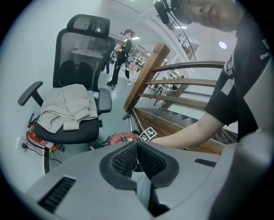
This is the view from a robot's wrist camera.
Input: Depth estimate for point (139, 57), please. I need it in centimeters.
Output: I'd say 520.0 cm.
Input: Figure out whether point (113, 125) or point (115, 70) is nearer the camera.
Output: Point (113, 125) is closer to the camera.
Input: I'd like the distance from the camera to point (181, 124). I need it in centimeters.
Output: That's 75.0 cm.
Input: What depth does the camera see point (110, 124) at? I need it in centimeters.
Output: It's roughly 99.7 cm from the lens.
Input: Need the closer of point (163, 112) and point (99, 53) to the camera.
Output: Point (99, 53) sits closer.
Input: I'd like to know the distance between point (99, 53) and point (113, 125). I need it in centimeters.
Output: About 96.5 cm.
